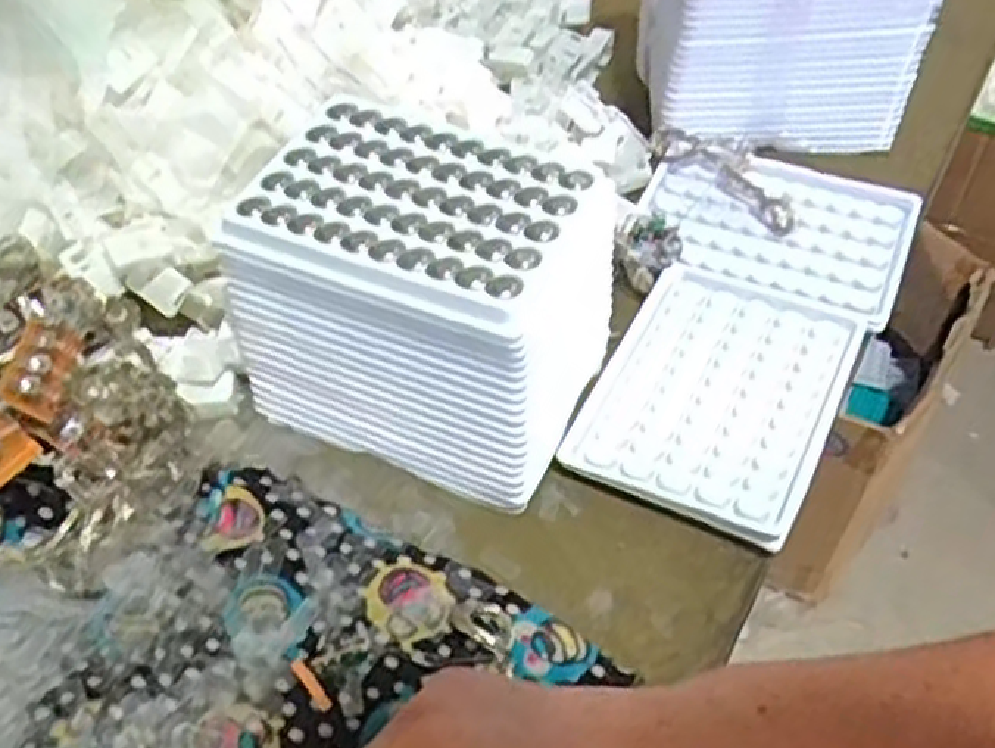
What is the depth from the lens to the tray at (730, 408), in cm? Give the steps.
Opposite edges: (758, 285), (667, 509)
Actual span across the line of sight: about 10.3 cm
Span in pixels = sqrt((758 - 667)^2 + (509 - 285)^2) = 242 px
Focal length: about 1020 px
Distance = focal length * actual span / span in pixels = 1020 * 10.3 / 242 = 43.4 cm
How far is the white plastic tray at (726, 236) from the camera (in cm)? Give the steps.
Opposite edges: (641, 194), (904, 270)
Actual span across the line of sight: about 13.7 cm
Span in pixels = sqrt((904 - 641)^2 + (270 - 194)^2) = 274 px
Distance = focal length * actual span / span in pixels = 1020 * 13.7 / 274 = 51.0 cm
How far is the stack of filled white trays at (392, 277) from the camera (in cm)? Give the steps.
Opposite edges: (224, 212), (602, 359)
Actual span across the line of sight: about 16.4 cm
Span in pixels = sqrt((602 - 224)^2 + (359 - 212)^2) = 406 px
Distance = focal length * actual span / span in pixels = 1020 * 16.4 / 406 = 41.2 cm
